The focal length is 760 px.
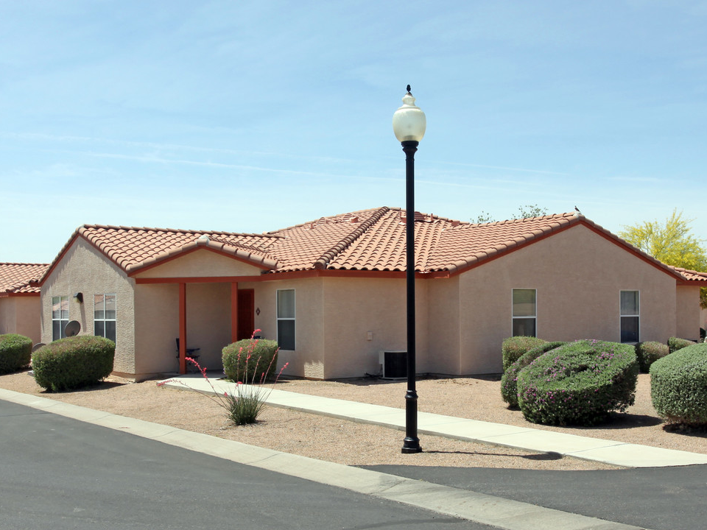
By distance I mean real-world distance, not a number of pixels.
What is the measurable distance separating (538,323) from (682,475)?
12.4 metres

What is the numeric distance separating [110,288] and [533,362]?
13.0 meters

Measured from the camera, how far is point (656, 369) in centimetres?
1151

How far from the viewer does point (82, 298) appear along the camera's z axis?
2322cm

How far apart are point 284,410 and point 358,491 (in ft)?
19.2

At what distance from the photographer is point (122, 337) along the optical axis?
67.6ft

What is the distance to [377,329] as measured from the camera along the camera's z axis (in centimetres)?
1928

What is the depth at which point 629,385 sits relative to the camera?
11976 millimetres

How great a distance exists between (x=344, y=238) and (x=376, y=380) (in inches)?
198

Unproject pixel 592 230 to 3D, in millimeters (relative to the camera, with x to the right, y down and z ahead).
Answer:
(6894, -988, 22167)

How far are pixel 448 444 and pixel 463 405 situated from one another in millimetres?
3709

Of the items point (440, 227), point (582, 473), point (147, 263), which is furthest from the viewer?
point (440, 227)

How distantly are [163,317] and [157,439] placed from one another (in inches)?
350

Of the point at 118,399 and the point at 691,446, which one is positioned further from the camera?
the point at 118,399

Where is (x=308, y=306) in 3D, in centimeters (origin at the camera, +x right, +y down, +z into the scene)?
(-112, 103, 1879)

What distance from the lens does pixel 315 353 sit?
60.7 ft

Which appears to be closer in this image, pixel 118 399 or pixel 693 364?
pixel 693 364

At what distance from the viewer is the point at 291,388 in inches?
670

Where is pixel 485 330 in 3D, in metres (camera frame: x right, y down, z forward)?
(3.42, 1.69, 19.78)

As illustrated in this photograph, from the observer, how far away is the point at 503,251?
65.6 ft

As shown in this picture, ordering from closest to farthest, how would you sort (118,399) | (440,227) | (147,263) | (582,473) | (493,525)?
(493,525)
(582,473)
(118,399)
(147,263)
(440,227)

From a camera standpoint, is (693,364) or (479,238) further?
(479,238)

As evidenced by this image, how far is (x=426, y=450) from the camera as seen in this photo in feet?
33.5
